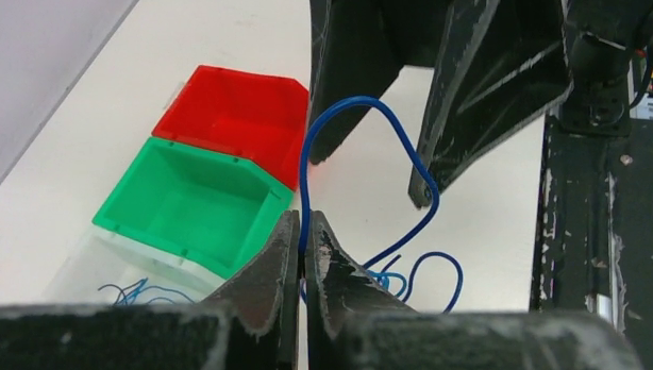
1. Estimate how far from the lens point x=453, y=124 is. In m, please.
It's 0.170 meters away.
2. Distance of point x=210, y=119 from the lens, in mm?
Roughly 613 millimeters.
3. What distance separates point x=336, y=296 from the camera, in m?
I'd estimate 0.081 meters.
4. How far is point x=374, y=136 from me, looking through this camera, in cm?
57.6 centimeters, roughly.
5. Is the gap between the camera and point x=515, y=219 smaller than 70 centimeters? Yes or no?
Yes.
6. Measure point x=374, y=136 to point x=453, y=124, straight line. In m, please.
Close to 0.408 meters.
